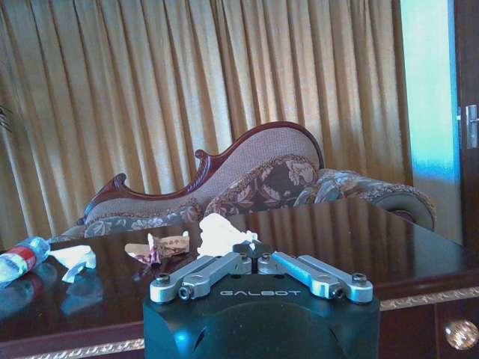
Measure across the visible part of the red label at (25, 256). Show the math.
True size ≈ 5.3 cm
Edges: (15, 247), (34, 265)
Apparent size = √((34 - 15)² + (265 - 247)²) = 26 px
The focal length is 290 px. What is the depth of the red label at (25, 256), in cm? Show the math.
Distance from the camera = focal length × true size / apparent size = 290 × 5.3 / 26 = 59.1 cm
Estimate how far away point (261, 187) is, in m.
1.726
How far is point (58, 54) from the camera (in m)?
2.339
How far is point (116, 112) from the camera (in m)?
2.421
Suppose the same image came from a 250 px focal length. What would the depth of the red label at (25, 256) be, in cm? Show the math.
Distance from the camera = focal length × true size / apparent size = 250 × 5.3 / 26 = 51.0 cm
